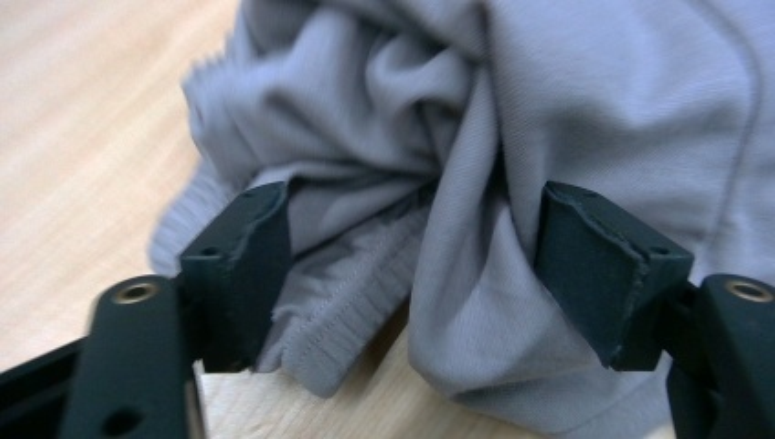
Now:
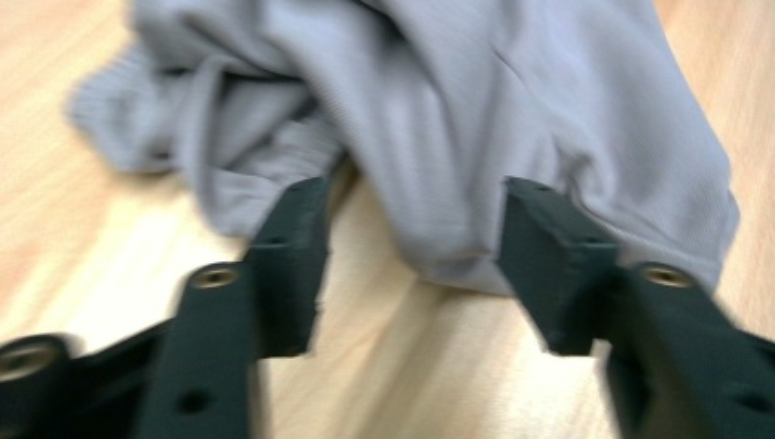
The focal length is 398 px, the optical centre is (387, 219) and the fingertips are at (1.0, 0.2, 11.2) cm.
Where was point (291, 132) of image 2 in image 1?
[369, 235]
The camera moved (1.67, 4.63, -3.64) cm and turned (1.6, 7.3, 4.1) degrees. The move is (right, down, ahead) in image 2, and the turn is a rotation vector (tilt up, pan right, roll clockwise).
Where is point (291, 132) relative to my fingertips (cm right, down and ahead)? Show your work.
Same point in image 1: (369, 235)
Lens distortion: small
Without the rotation = (369, 235) rotated by (-1.6, -7.3, -4.1) degrees = (319, 250)
Parallax in y = 250 - 132 = 118 px
Pixels from centre = 250 - 219 = 31 px
Depth = (focal length * move down - pixels from centre * move ahead) / parallax = (398 * 4.63 - 31 * (-3.64)) / 118 = (1842.74 - (-112.84)) / 118 = 1955.58 / 118 = 16.6 cm
Right of the camera = (x - centre x) * depth / focal length = (291 - 387) * 16.6 / 398 = -4.0 cm
Down from the camera = (y - centre y) * depth / focal length = (132 - 219) * 16.6 / 398 = -3.6 cm
Offset = (right, down, depth) - fingertips = (-4.0, -3.6, 16.6) - (1.0, 0.2, 11.2) = (-5.0, -3.8, 5.4) cm
Between the fingers? no
